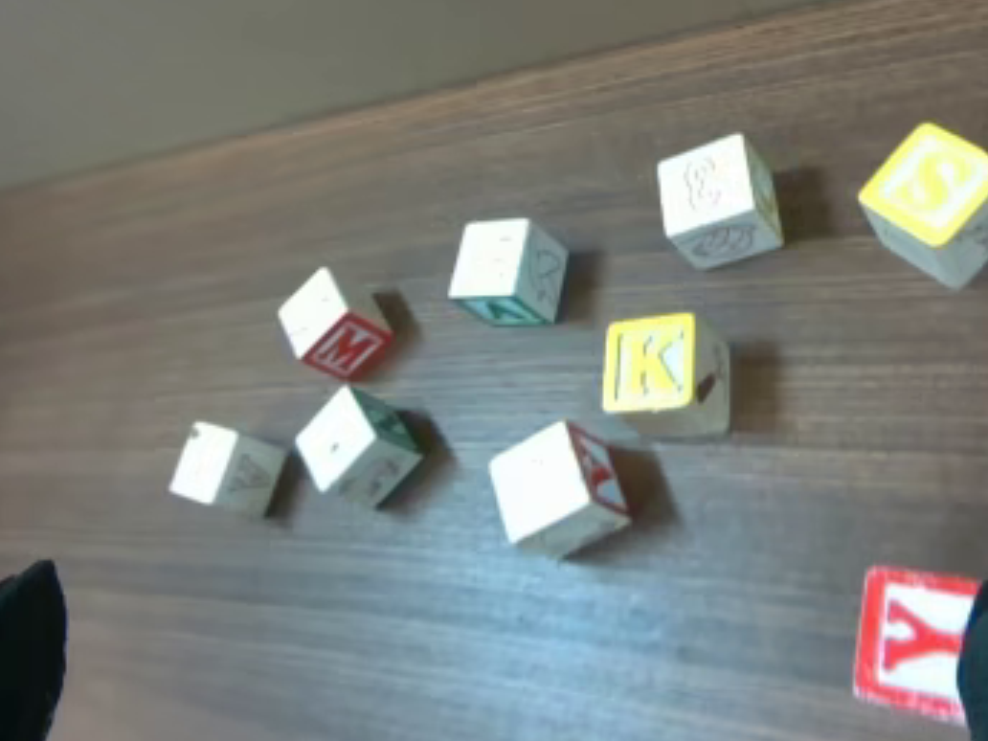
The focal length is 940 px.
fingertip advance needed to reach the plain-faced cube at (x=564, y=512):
15.4 cm
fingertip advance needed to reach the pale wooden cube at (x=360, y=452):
20.8 cm
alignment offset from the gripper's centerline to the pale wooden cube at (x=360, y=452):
5.6 cm left, 12.4 cm down
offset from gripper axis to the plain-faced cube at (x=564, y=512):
1.4 cm right, 10.8 cm down
